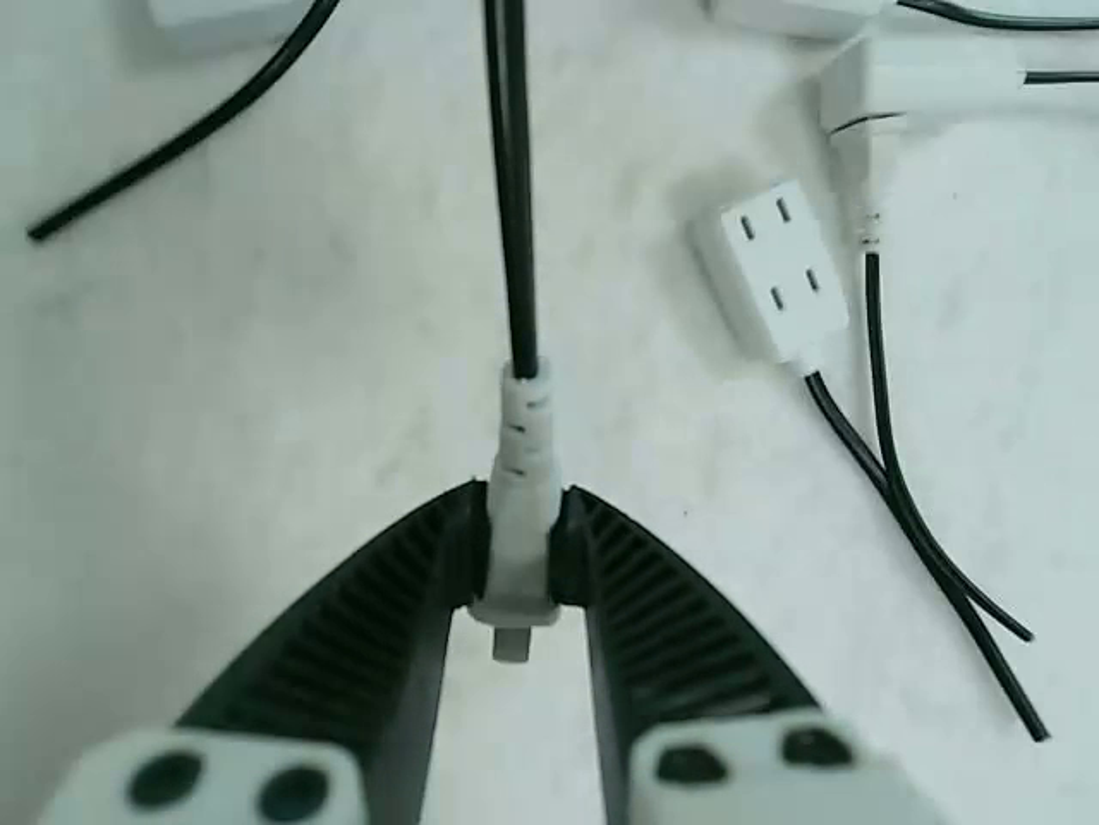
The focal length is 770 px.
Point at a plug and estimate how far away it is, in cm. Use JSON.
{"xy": [765, 256], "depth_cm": 21.7}
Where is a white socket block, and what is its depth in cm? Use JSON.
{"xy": [215, 24], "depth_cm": 21.9}
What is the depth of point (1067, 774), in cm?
23.9
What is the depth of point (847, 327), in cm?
24.1
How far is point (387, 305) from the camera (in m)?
0.230
